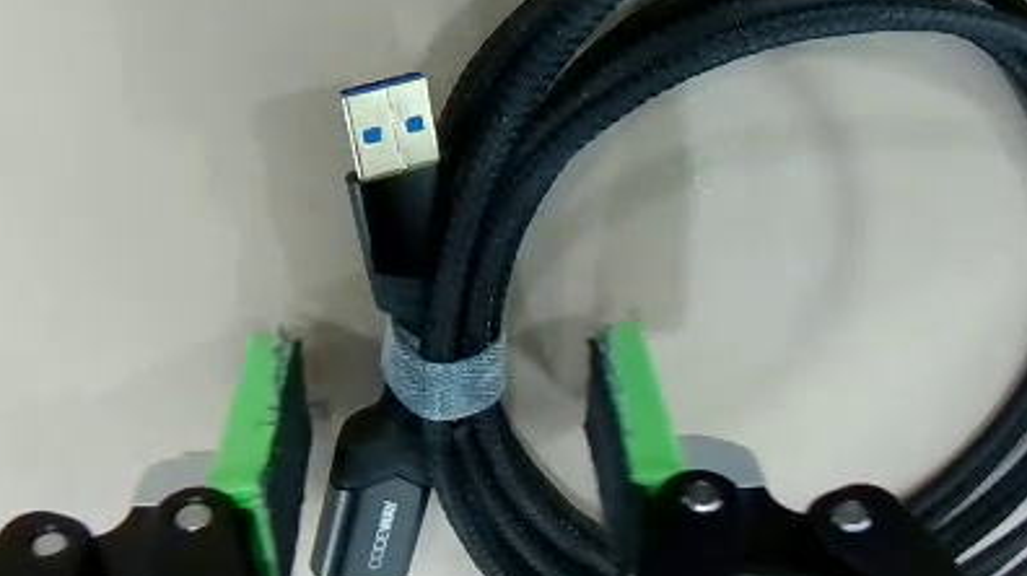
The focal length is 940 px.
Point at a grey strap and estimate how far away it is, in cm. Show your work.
Position in the image: (444, 385)
Edge pixels: (382, 369), (505, 387)
Apparent span = √((505 - 382)² + (387 - 369)²) = 124 px
Physical span ≈ 1.9 cm
Depth = focal length · physical span / apparent span = 940 · 1.9 / 124 = 14.4 cm
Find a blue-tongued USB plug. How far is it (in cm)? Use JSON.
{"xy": [377, 133], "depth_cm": 12.5}
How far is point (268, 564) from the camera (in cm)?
11.1
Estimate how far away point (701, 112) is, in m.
0.143
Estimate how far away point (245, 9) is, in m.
0.135
